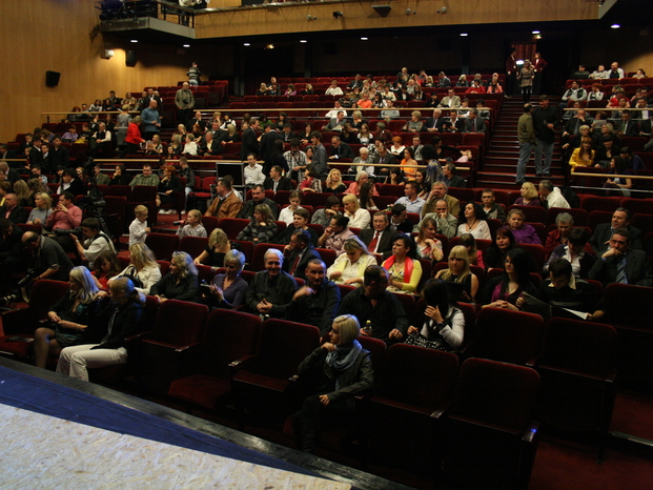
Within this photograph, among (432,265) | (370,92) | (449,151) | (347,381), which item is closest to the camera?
(347,381)

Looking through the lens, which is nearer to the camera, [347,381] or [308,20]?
[347,381]

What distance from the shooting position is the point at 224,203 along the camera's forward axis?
244 inches

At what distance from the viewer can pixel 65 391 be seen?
1.83m

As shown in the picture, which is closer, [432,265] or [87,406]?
[87,406]

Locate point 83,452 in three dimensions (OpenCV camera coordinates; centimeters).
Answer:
(-61, 52, 139)

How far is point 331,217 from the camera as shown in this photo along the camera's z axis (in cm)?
540

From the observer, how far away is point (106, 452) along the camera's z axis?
1.38 metres

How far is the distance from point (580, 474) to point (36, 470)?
98.5 inches

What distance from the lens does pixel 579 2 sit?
1214 cm

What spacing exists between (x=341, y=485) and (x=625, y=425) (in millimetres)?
2523

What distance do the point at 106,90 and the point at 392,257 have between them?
1341 cm

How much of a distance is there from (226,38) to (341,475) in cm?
1545

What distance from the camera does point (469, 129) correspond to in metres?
9.02

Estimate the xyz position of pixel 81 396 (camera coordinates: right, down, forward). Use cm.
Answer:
(-80, 50, 180)

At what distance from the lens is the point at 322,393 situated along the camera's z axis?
291 centimetres

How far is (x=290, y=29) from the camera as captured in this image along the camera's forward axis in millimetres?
14518

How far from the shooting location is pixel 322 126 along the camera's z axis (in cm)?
1017

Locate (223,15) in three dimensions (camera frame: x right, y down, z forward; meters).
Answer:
(-2.81, -6.27, 15.11)

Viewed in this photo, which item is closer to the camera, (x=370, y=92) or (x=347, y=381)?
(x=347, y=381)

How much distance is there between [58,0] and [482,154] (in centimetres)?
1090

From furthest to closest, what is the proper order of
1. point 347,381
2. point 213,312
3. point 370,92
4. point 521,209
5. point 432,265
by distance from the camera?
1. point 370,92
2. point 521,209
3. point 432,265
4. point 213,312
5. point 347,381

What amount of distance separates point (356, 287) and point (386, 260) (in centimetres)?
61
